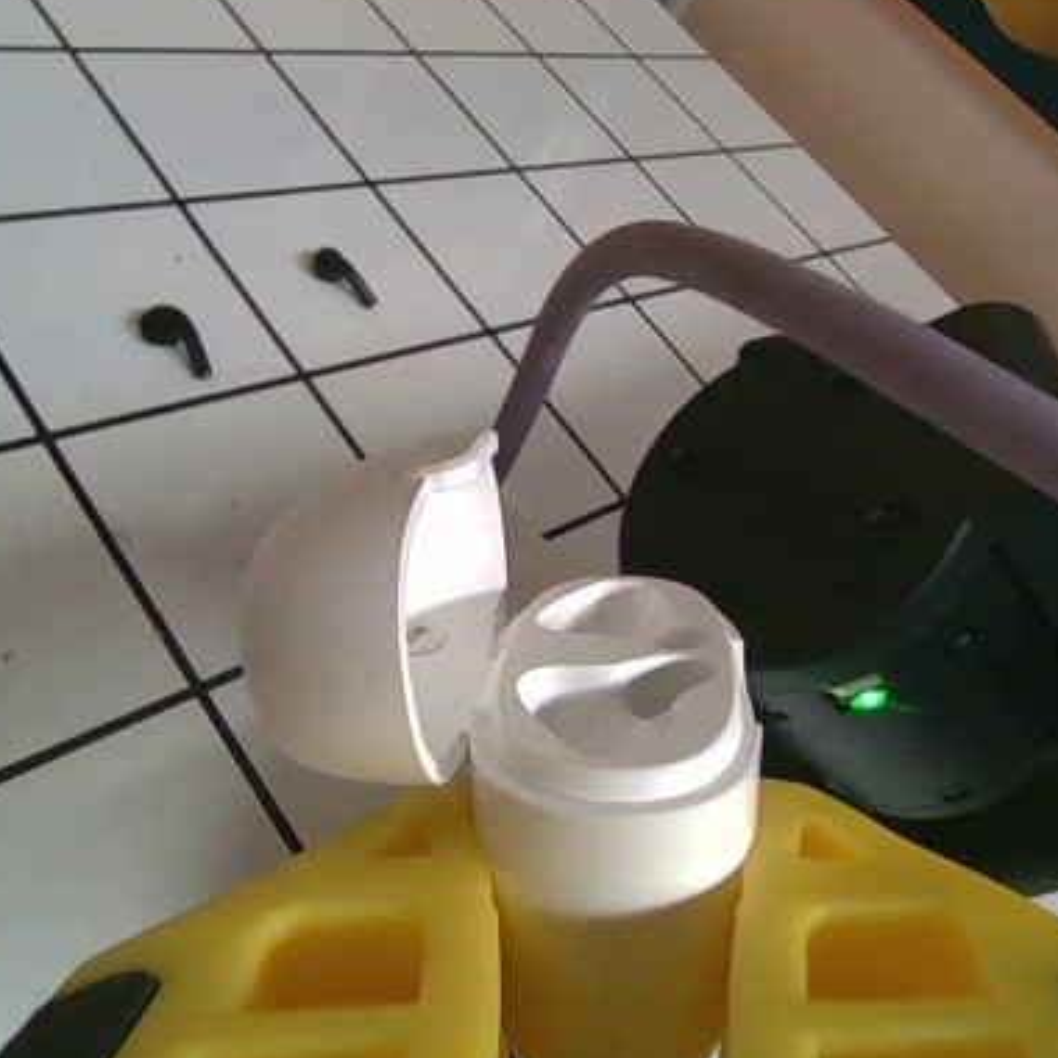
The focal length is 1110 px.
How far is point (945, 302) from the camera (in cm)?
75.0
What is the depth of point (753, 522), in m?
0.160
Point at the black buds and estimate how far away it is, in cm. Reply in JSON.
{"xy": [176, 338], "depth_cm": 39.9}
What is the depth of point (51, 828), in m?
0.280
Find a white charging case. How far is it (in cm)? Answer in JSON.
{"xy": [616, 755], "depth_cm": 7.5}
